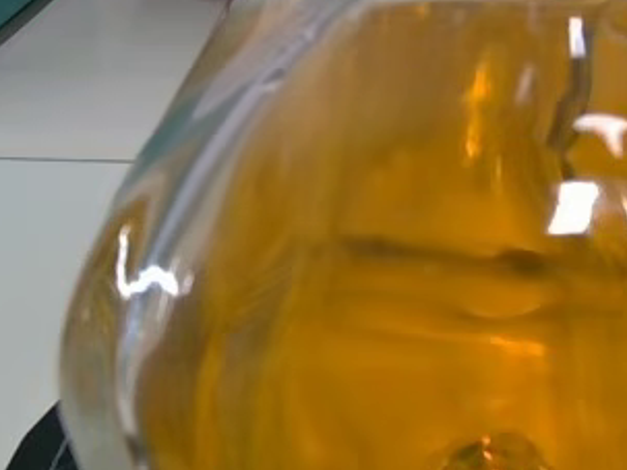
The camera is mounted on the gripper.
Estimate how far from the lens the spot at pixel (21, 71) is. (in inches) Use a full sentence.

The estimated depth of the spot at pixel (21, 71) from the camera is 13.8 in.

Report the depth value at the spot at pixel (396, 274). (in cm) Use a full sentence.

Looking through the camera, the spot at pixel (396, 274) is about 9.9 cm away.

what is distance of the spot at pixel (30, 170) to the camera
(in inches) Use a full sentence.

In camera coordinates, the spot at pixel (30, 170) has a depth of 11.0 in.

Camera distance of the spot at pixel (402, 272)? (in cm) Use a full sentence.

From the lens, the spot at pixel (402, 272) is about 9.9 cm away.

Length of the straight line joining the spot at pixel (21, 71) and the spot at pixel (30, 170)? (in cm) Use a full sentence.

The 3D distance between the spot at pixel (21, 71) and the spot at pixel (30, 170) comes to 9.0 cm.

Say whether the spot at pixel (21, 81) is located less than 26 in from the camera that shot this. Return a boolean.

true

